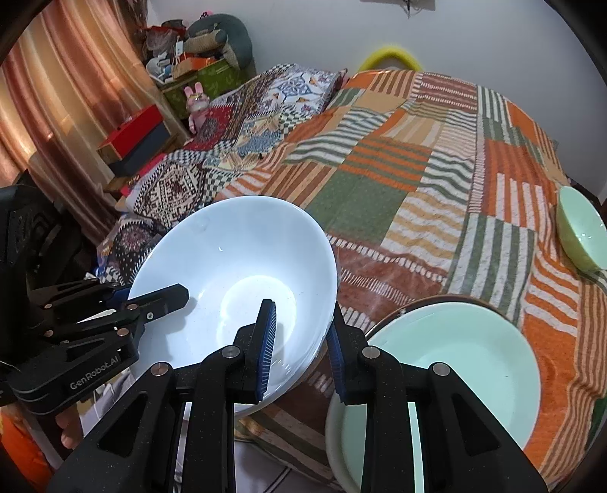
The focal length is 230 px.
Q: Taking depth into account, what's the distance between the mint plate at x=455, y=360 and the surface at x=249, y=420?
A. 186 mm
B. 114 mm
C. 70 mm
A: A. 186 mm
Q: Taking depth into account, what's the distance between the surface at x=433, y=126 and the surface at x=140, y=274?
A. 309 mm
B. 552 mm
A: B. 552 mm
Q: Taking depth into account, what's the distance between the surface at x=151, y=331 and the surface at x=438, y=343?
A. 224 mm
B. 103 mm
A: A. 224 mm
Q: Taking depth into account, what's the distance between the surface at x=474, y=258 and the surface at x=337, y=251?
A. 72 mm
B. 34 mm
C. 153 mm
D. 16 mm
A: C. 153 mm
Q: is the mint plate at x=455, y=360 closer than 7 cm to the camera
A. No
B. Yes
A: A. No
